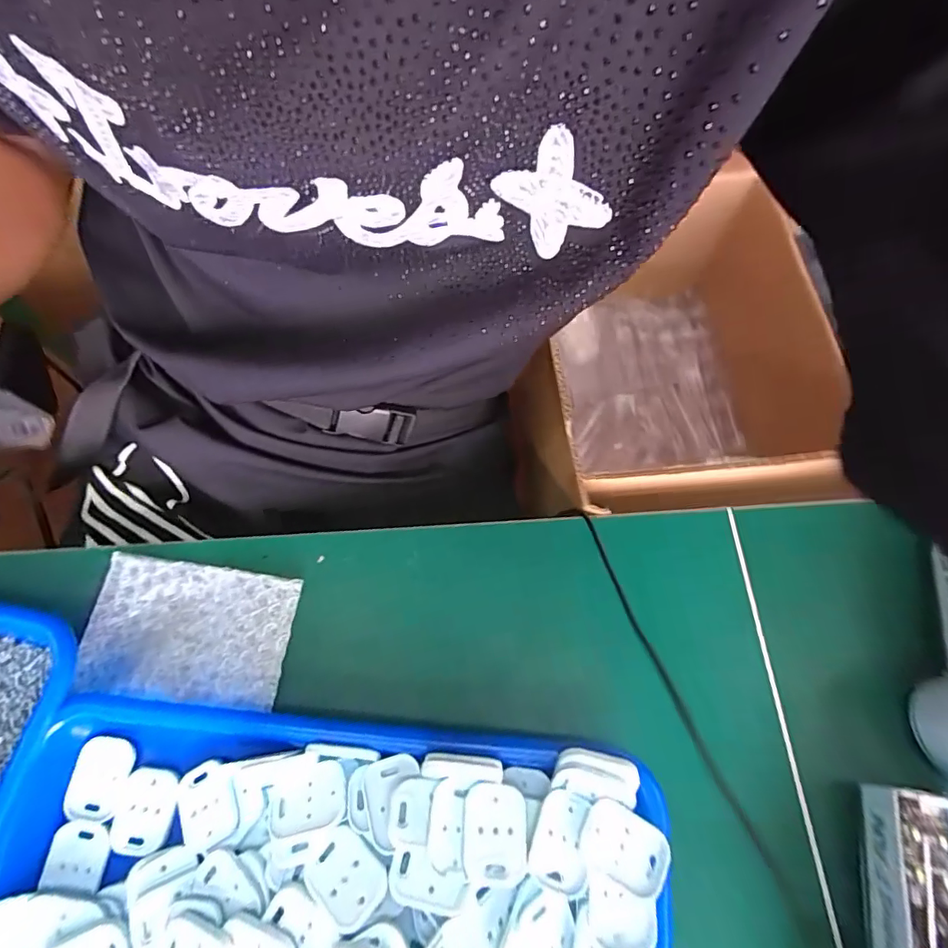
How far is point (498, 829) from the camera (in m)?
0.241
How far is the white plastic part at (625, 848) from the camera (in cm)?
24.4
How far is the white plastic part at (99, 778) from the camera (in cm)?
28.2
